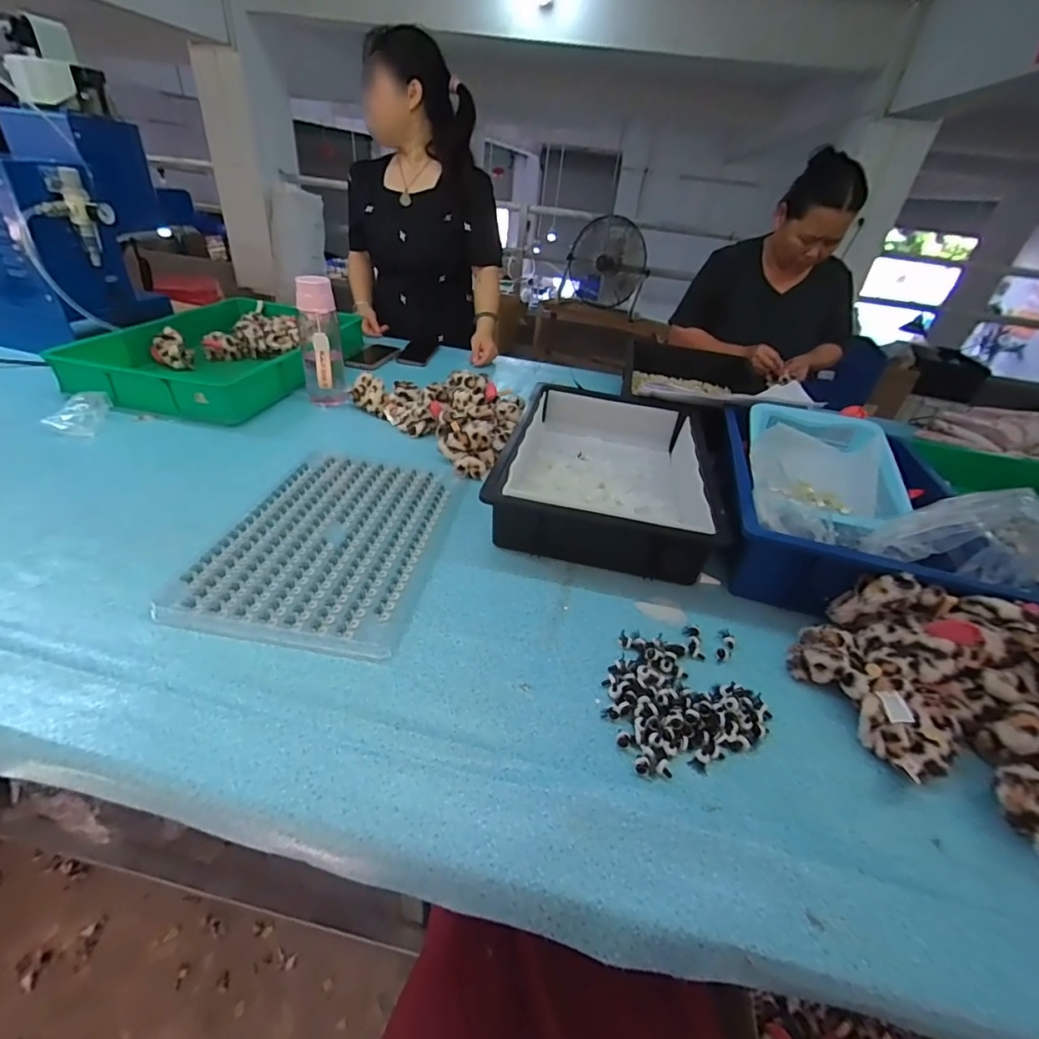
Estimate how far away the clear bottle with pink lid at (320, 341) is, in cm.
92.7
